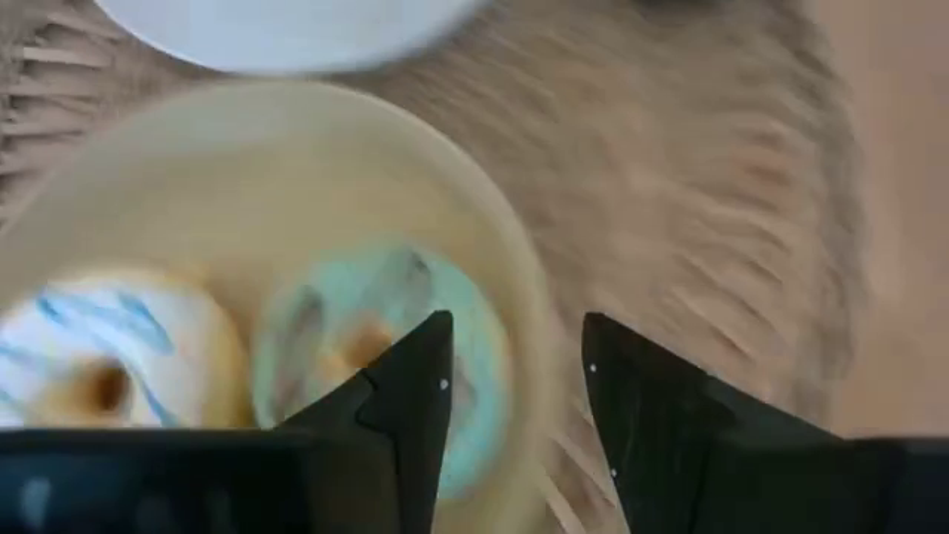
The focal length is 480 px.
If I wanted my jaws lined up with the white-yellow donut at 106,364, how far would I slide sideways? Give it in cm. It comes to 12.7 centimetres to the left.
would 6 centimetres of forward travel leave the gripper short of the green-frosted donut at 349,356 no
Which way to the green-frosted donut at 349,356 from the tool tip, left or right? Left.
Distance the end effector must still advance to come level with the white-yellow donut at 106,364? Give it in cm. 3.4 centimetres from the fingertips.
